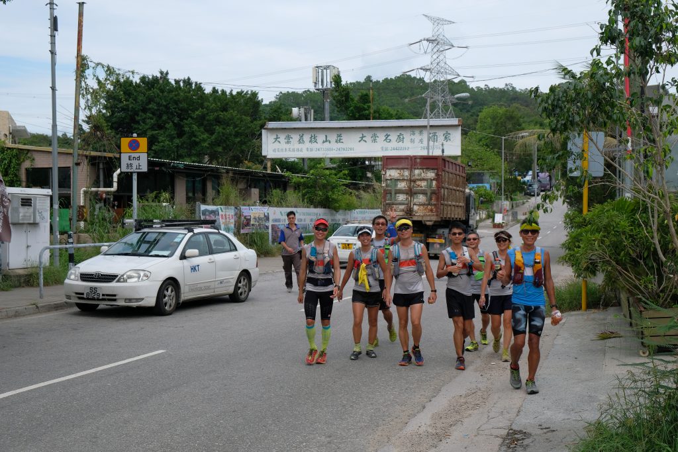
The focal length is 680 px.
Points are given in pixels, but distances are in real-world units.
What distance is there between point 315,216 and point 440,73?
33111 millimetres

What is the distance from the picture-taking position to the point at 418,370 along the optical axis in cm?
827

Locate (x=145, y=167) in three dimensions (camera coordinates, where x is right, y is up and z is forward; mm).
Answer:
(-4716, 1440, 16672)

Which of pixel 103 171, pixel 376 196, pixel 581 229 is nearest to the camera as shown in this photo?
pixel 581 229

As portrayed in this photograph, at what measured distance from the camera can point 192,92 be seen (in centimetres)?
5028

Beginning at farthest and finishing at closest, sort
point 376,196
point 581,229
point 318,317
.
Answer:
point 376,196
point 318,317
point 581,229

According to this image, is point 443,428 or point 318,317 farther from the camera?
point 318,317

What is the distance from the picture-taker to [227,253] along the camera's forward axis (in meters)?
14.2

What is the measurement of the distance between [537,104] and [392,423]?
4.05 meters

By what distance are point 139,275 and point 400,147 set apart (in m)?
30.7

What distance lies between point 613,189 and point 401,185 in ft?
30.5

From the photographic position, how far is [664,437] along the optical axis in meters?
4.18

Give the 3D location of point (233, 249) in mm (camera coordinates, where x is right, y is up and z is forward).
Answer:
(-2235, -504, 14438)

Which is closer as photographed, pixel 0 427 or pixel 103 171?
pixel 0 427

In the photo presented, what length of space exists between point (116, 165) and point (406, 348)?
2550 centimetres

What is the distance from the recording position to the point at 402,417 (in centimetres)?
634

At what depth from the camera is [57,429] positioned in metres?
5.66

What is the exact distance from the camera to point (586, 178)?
7949 millimetres

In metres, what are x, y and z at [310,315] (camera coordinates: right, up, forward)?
(-0.35, -1.11, 8.45)

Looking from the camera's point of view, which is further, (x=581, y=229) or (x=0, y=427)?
(x=581, y=229)

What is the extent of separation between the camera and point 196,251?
41.7 feet

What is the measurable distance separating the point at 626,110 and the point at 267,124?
119ft

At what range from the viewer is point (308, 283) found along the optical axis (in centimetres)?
855
